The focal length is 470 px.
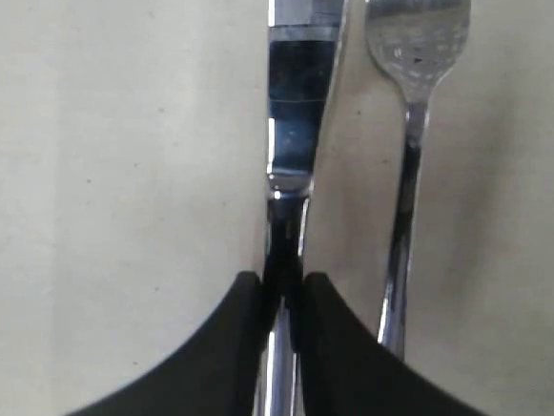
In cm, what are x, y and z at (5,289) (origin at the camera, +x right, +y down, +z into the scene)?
(-8.2, 2.4, 14.2)

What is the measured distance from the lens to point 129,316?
0.469 ft

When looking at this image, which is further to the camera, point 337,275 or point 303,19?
point 337,275

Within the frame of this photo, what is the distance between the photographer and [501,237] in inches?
5.23

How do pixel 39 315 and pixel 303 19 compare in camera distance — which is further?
pixel 39 315

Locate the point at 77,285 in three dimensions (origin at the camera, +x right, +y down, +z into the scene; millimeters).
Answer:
(-59, 23, 141)

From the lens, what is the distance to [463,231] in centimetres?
13.3

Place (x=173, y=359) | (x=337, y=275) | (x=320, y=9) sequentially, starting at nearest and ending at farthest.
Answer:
(x=173, y=359) < (x=320, y=9) < (x=337, y=275)

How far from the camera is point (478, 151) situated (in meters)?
0.127

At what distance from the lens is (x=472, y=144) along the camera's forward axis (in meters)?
0.126

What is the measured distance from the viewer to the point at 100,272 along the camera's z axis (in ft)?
0.459

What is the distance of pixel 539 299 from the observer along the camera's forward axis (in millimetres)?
137

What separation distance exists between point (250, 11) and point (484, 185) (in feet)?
0.255

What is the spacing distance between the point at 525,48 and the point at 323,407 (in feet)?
0.328

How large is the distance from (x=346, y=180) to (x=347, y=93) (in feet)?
0.078

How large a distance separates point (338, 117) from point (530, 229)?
0.061 m

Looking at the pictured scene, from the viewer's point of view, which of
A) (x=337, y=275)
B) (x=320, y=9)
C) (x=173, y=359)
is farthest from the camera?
(x=337, y=275)

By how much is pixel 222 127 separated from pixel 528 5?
0.083 m

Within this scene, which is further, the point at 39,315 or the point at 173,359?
the point at 39,315

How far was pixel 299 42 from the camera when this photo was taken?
0.376ft

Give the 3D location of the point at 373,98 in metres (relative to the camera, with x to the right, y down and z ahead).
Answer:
(0.026, -0.029, 0.124)

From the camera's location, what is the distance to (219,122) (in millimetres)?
127
